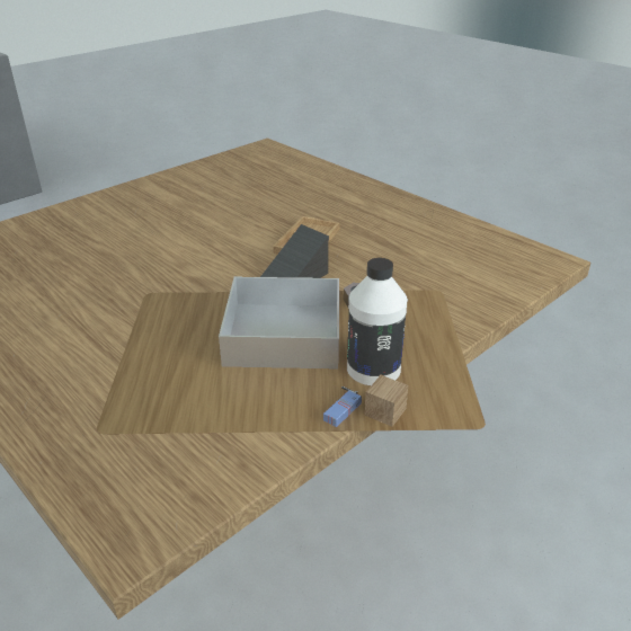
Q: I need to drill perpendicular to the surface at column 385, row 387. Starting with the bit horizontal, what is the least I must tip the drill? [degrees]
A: 90°
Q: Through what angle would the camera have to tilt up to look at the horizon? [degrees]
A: 34°
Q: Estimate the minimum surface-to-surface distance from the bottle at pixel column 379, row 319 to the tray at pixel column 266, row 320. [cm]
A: 1.1 centimetres
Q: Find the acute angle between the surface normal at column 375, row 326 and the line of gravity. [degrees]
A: 90°
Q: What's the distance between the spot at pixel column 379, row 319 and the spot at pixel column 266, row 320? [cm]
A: 22.0 centimetres
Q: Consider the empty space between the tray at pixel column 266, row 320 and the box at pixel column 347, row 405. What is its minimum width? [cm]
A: 5.6 centimetres
